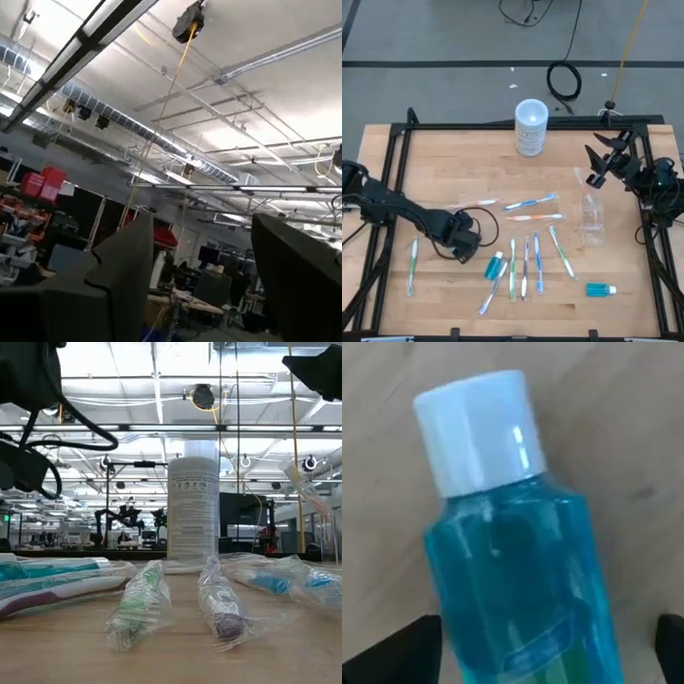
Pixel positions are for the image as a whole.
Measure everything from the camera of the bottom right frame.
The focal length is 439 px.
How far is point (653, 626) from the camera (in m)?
0.100
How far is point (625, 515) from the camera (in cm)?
9.3
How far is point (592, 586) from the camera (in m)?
0.084
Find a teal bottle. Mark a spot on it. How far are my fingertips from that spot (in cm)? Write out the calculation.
Where the fingertips would meet: at (548, 629), depth ≈ 11.0 cm
Teal bottle: at (525, 617), depth ≈ 8.2 cm
Ahead = object depth − fingertip depth = 8.2 − 11.0 = -2.8 cm
Right of the fingertips ≈ -0.7 cm
Down from the fingertips ≈ -0.7 cm
Distance = √(ahead² + right² + down²) = √((-2.8)² + (-0.7)² + (-0.7)²) = 3.0 cm
